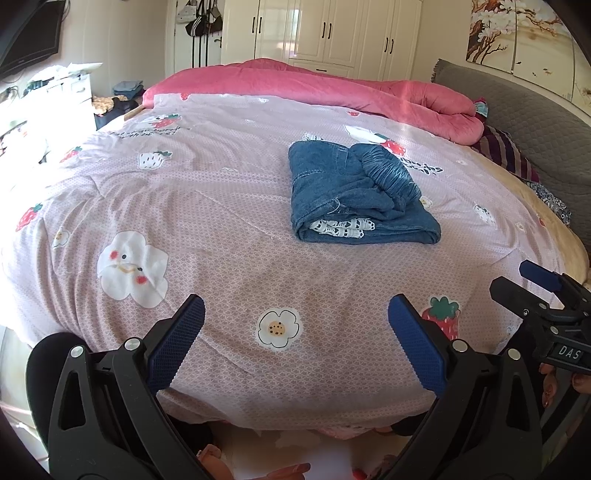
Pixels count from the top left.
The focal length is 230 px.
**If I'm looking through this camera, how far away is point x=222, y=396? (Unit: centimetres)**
13.4 cm

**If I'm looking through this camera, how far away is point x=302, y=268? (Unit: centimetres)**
19.9 cm

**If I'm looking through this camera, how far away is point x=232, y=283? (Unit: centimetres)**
18.2 cm

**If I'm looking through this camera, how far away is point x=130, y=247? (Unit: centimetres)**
18.3 cm

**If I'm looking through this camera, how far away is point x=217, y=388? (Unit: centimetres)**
13.5 cm

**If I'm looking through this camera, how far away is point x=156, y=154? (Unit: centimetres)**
32.8 cm

